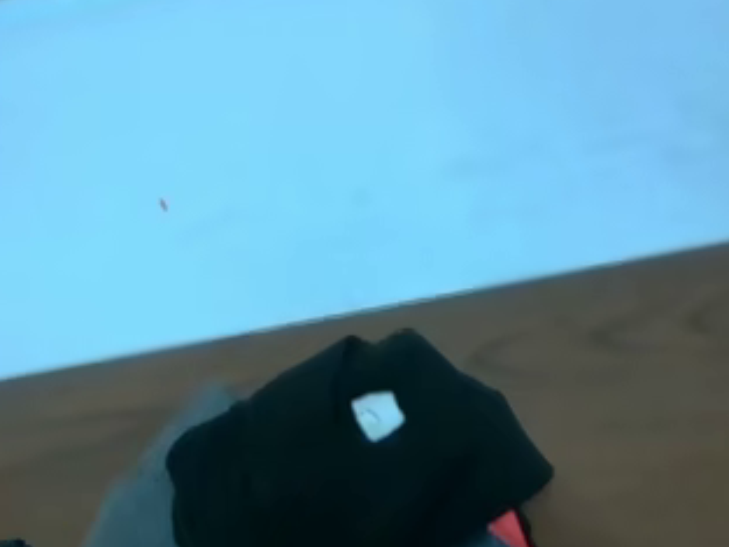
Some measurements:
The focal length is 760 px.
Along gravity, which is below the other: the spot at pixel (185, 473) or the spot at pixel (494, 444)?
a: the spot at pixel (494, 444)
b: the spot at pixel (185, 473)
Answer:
a
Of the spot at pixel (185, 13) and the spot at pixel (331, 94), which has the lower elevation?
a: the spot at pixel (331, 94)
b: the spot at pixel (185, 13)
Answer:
a
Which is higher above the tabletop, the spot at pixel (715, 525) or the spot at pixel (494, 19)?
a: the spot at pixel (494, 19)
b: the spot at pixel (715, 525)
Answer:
a
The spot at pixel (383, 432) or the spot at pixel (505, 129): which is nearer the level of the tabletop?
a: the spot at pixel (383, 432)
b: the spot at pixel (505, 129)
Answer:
a
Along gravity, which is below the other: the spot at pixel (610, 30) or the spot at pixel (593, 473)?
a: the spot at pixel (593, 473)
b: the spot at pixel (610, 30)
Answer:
a
